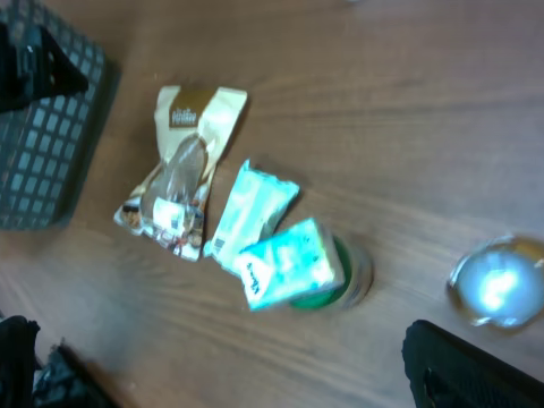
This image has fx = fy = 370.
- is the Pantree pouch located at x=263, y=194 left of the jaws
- Nope
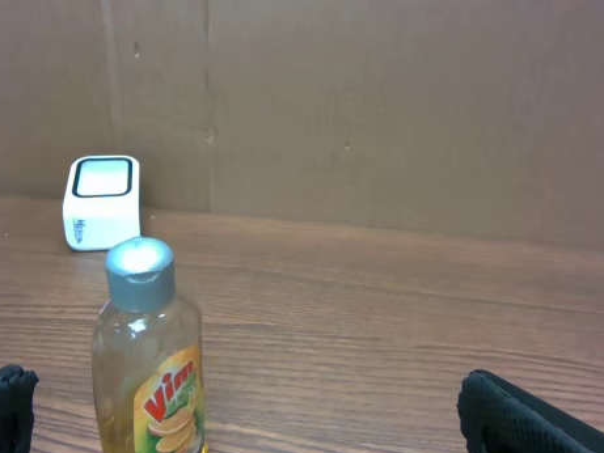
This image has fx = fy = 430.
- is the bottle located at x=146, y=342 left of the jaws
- Yep
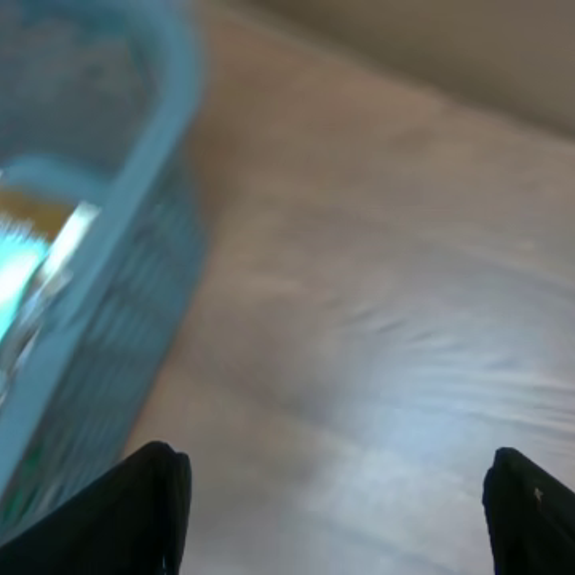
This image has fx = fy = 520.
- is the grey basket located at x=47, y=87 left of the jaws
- Yep
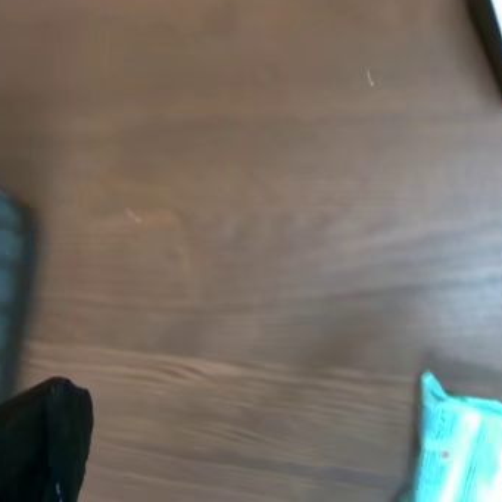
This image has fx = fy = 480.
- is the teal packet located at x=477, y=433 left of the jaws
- Nope
